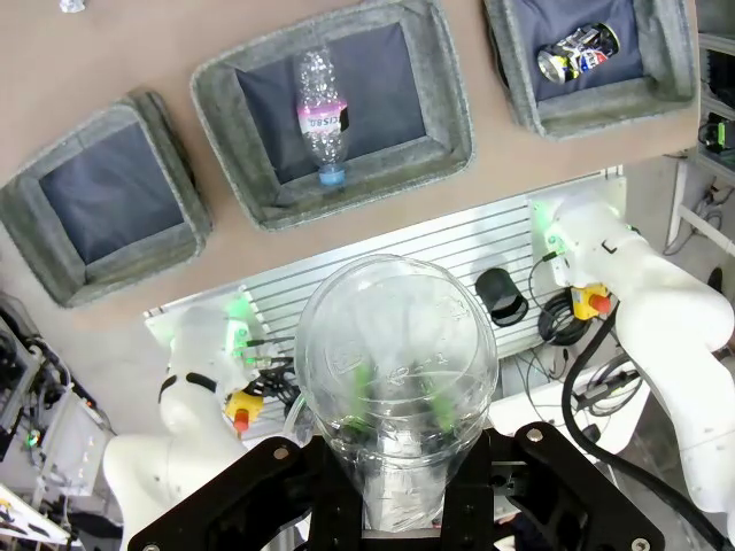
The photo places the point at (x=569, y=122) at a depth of 48.8 centimetres.
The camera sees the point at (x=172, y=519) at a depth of 7.7 centimetres.
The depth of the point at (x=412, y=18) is 42.4 centimetres.
